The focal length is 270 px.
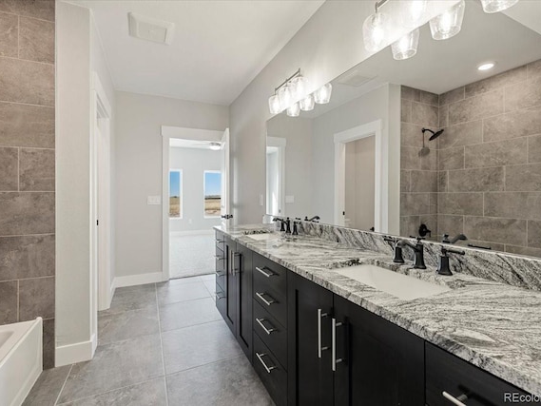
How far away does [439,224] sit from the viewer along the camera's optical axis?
1297mm

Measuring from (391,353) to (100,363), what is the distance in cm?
205

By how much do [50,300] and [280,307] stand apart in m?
1.68

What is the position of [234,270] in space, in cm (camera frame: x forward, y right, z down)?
(211, -29, 53)

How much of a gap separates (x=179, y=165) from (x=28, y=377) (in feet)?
22.4

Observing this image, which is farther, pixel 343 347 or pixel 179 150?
pixel 179 150

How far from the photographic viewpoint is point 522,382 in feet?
1.62

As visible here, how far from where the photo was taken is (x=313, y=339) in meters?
1.15

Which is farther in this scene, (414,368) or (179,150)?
(179,150)

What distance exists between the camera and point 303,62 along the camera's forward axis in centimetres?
228

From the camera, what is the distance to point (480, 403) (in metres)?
0.57

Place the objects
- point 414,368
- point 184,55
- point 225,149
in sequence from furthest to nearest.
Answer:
point 225,149, point 184,55, point 414,368

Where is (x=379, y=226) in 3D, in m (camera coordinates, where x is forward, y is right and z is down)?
(1.59, 0.63, 0.14)

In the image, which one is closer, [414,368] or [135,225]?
[414,368]

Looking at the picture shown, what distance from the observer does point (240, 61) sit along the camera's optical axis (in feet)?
9.47

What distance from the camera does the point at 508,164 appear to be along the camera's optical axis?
1.07 meters

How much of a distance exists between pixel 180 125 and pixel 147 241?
1.72 meters

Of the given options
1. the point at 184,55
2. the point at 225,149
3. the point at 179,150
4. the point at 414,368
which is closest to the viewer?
the point at 414,368

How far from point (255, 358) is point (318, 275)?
3.30 ft

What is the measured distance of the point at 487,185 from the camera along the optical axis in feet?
3.73

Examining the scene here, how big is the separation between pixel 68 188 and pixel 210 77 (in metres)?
2.08

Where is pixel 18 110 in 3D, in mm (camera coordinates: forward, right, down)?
(1786, -1715, -627)

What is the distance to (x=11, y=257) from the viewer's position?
5.84 feet
